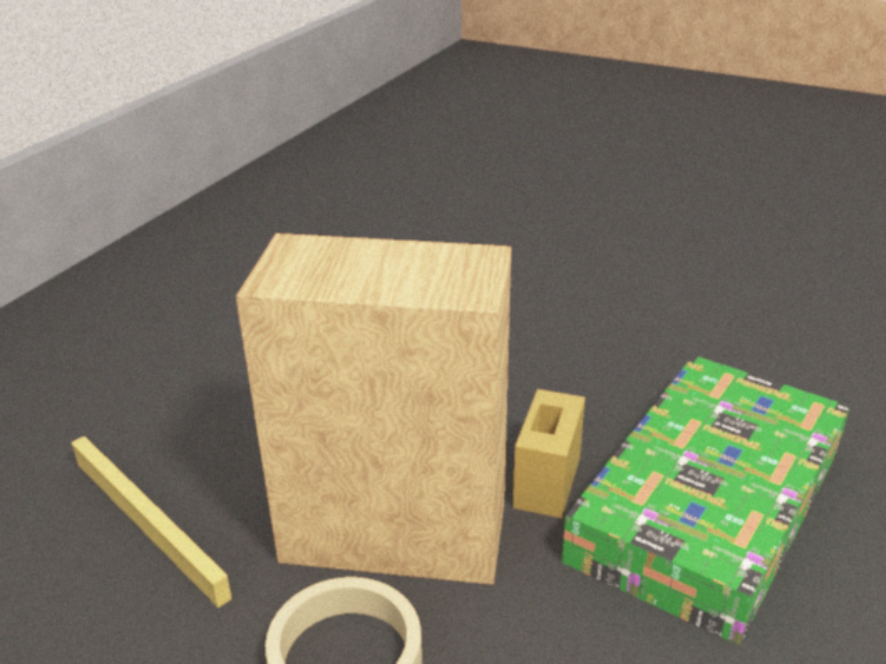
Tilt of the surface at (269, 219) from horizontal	0°
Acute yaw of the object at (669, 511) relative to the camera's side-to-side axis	56°
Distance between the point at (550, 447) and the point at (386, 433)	13.8 centimeters
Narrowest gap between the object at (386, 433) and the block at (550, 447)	0.7 centimeters
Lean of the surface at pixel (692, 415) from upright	90°
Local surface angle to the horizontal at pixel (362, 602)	90°
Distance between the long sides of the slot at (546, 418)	1.8 centimeters
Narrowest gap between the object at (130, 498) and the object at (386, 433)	4.0 centimeters
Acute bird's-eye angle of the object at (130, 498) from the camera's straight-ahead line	44°
